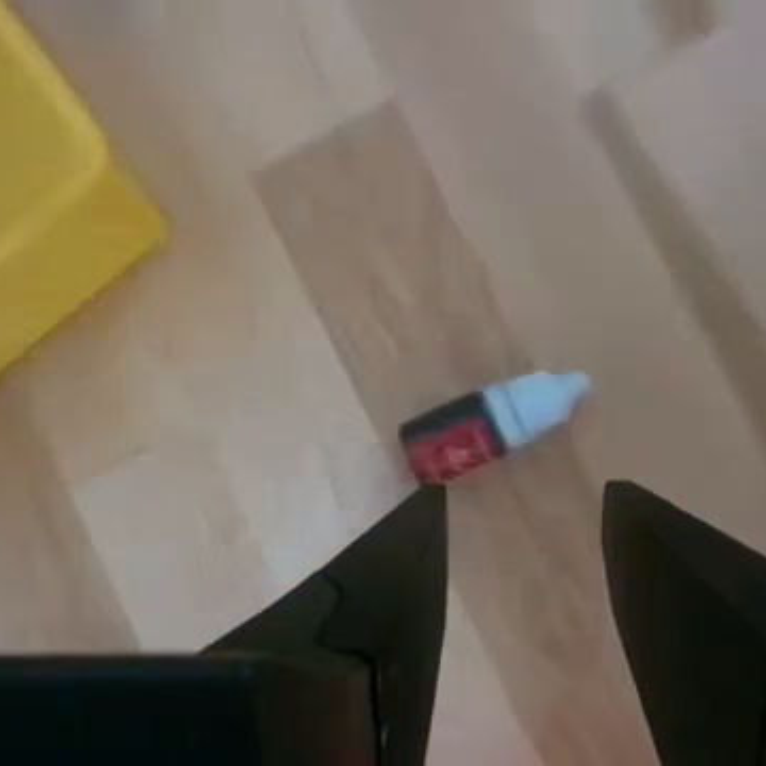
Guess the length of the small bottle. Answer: approx. 5.1cm
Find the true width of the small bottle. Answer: approx. 1.7cm
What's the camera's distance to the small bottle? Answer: approx. 17.2cm
